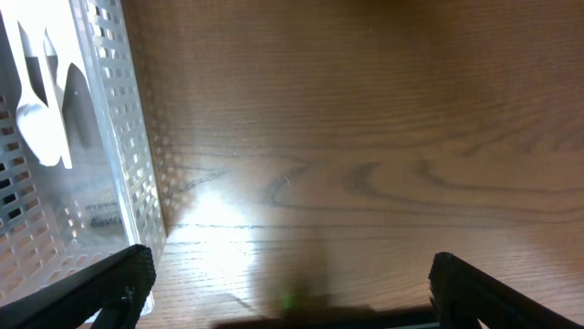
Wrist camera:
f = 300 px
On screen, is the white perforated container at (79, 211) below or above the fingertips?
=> Above.
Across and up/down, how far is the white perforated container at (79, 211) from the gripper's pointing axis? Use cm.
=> 20.8 cm to the left, 9.2 cm down.
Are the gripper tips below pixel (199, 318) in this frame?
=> No.
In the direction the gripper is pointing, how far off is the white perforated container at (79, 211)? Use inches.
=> 6.7 in.
